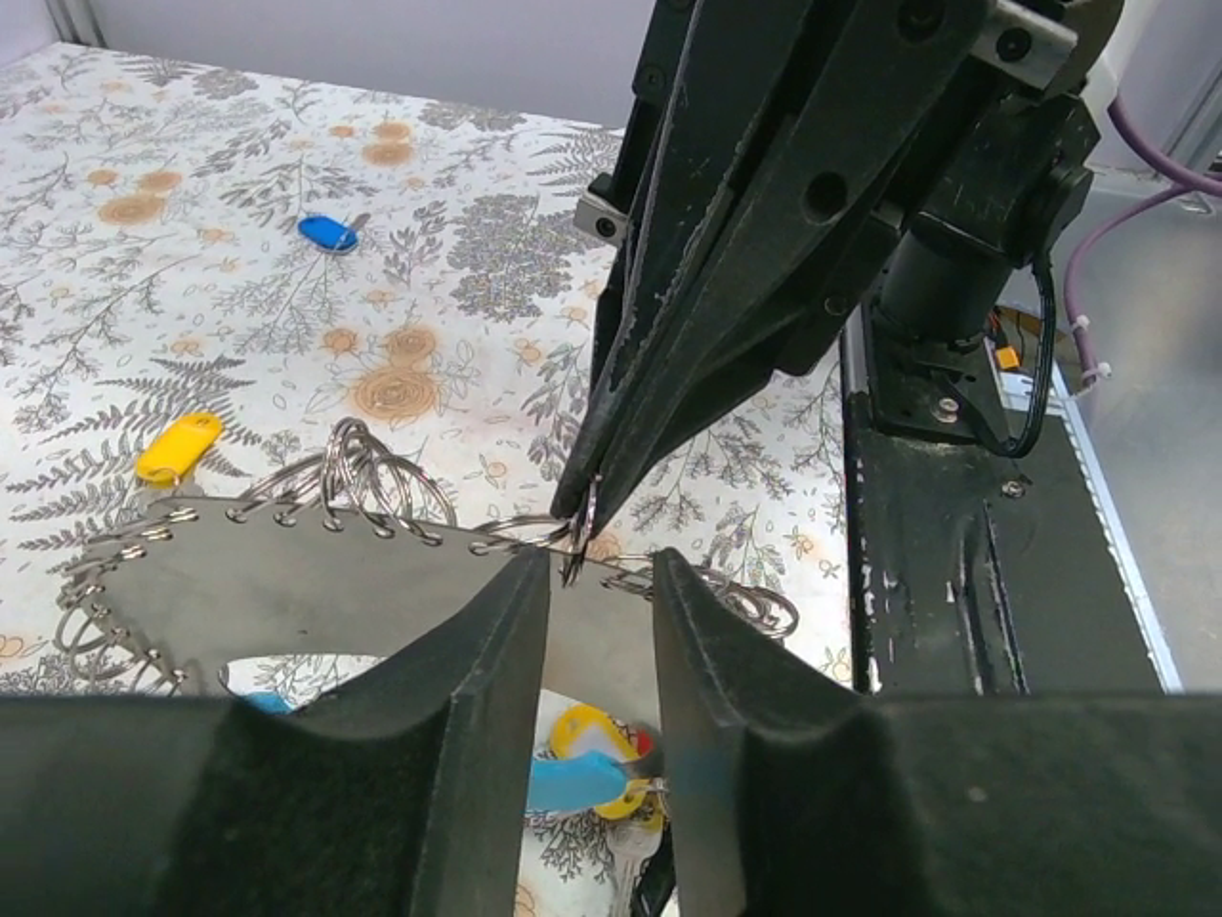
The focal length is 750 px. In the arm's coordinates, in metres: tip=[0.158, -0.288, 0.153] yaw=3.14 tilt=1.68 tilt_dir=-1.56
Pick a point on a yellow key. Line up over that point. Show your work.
Yellow key: pixel (180, 447)
Where the gripper would land: (575, 779)
Gap right in the picture ≈ -0.188 m
Gap up in the picture ≈ 0.158 m
Picture right, in the arm's axes = (cos(yaw), sin(yaw)) = (cos(3.14), sin(3.14)) = (-1.000, 0.002)
Picture up, in the arm's axes = (-sin(yaw), cos(yaw)) = (-0.002, -1.000)
Move = gap right × picture right + gap up × picture up = -0.188 × (-1.000, 0.002) + 0.158 × (-0.002, -1.000) = (0.188, -0.158) m
Goal = tip + move = (0.158, -0.288) + (0.188, -0.158) = (0.346, -0.446) m
Distance to move = √(0.188² + (-0.158)²) = 0.246 m
Lined up before moving (within 0.02 m)? 0.246 ≥ 0.02, so no
